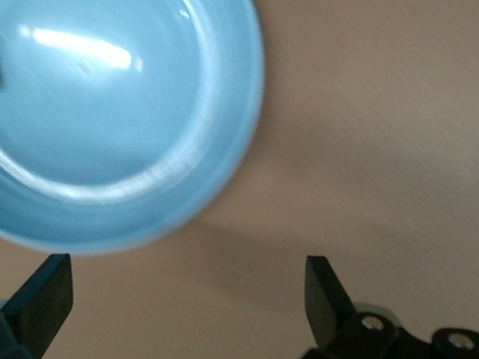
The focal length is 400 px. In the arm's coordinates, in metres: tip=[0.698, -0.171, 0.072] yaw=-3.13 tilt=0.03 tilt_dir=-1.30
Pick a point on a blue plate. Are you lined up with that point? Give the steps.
Blue plate: pixel (86, 113)
Where the gripper would land: (197, 222)
Offset right in the picture ≈ -0.062 m
Offset up in the picture ≈ 0.067 m
Picture right, in the arm's axes = (cos(yaw), sin(yaw)) = (cos(-3.13), sin(-3.13)) = (-1.000, -0.012)
Picture up, in the arm's axes = (-sin(yaw), cos(yaw)) = (0.012, -1.000)
Move = offset right · picture right + offset up · picture up = -0.062 · (-1.000, -0.012) + 0.067 · (0.012, -1.000) = (0.063, -0.066) m
Target = tip + move = (0.698, -0.171) + (0.063, -0.066) = (0.761, -0.237) m
Distance to move = √(0.063² + (-0.066)²) = 0.091 m
Lined up (within 0.02 m)? 0.091 ≥ 0.02, so no
